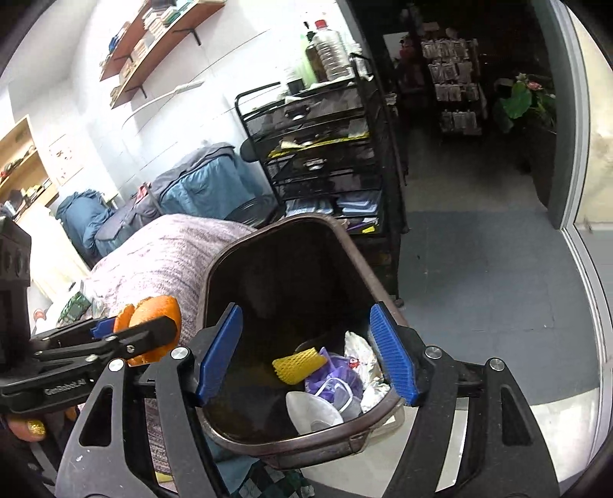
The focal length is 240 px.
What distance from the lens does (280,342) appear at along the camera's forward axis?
1.557 ft

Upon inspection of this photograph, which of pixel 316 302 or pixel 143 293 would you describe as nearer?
pixel 143 293

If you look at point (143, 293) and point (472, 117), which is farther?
point (472, 117)

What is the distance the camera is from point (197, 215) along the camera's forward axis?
0.918 metres

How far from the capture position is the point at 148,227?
0.431 m

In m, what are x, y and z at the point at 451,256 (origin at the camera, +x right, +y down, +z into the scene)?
(0.673, 0.042, 0.958)

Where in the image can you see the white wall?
(95, 126)

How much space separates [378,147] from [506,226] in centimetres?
98.9

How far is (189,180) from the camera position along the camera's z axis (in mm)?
901

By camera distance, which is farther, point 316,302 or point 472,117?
point 472,117

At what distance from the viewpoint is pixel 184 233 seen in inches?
14.32

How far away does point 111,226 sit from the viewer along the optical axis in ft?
4.195

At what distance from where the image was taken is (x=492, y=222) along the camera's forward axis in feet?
3.293

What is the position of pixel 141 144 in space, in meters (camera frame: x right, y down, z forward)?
(-1.442, -0.893, 1.525)

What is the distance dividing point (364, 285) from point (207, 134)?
1420mm

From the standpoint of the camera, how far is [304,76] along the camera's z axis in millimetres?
556

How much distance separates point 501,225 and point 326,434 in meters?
1.358

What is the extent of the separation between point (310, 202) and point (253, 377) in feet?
1.810
